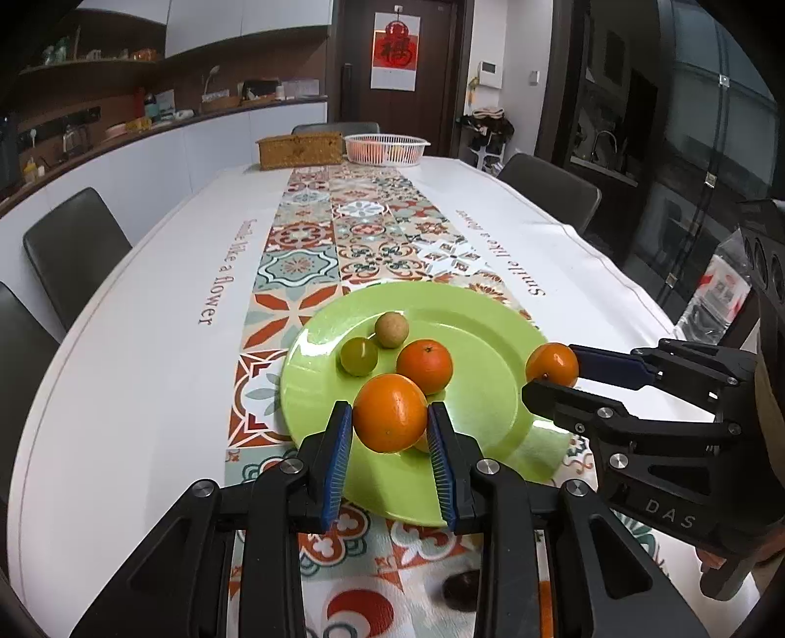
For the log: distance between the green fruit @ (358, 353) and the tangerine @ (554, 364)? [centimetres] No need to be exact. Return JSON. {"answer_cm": 13}
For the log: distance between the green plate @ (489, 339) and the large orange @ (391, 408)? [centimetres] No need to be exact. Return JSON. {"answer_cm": 17}
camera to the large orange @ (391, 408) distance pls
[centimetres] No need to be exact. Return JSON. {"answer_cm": 11}
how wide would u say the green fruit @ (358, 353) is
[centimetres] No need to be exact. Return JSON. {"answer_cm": 3}
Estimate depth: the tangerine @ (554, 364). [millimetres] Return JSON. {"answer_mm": 133}
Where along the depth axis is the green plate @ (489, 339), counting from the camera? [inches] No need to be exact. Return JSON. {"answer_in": 10}
